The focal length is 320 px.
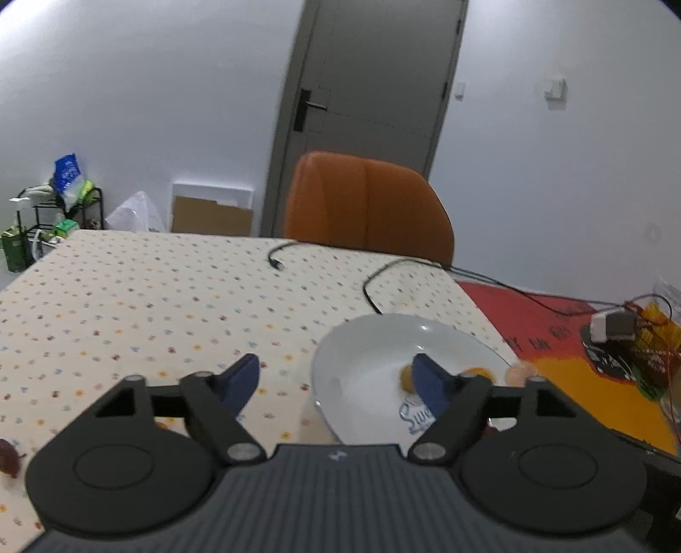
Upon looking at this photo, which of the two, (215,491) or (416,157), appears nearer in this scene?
(215,491)

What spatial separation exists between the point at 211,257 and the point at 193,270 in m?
0.050

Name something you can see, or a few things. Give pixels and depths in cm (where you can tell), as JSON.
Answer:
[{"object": "white adapter", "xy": [613, 326]}, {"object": "white plate", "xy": [375, 353], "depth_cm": 29.6}, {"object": "small yellow fruit", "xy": [405, 377]}, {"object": "dark red fruit", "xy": [9, 462]}, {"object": "orange fruit", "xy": [481, 372]}, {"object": "orange chair", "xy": [366, 204], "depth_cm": 71.9}]

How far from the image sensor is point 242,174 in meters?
1.535

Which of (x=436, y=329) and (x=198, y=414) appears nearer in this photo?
(x=198, y=414)

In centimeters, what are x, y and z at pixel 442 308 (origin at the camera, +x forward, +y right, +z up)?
(44.4, 15.3, -3.5)

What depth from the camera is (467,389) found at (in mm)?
90

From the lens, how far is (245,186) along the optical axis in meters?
1.574

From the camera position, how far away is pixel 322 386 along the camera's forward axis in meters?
0.226

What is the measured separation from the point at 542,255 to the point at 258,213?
1.365m

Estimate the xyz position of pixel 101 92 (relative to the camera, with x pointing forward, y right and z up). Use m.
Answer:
(1.114, -1.283, 1.046)

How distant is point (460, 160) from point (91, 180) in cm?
201.0

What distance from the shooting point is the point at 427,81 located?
142.0 centimetres

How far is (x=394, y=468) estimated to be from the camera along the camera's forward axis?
0.178 ft

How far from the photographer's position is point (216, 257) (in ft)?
1.430

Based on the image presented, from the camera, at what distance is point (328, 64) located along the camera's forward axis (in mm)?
1319

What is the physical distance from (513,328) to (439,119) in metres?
1.496

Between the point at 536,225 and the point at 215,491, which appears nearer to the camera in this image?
the point at 215,491
